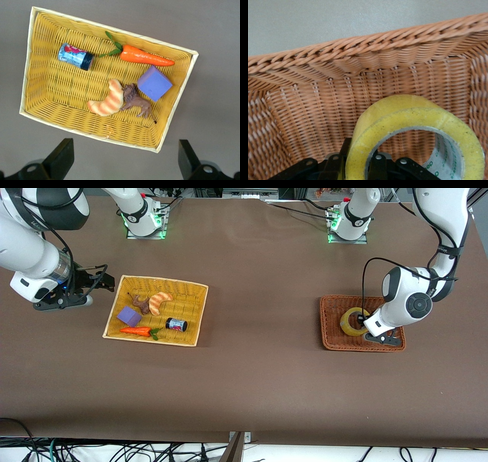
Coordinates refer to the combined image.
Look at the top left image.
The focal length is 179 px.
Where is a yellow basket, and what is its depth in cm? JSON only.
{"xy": [30, 64], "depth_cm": 42.9}
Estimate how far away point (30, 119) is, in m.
0.535
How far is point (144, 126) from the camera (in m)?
0.533
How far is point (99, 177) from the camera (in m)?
0.592
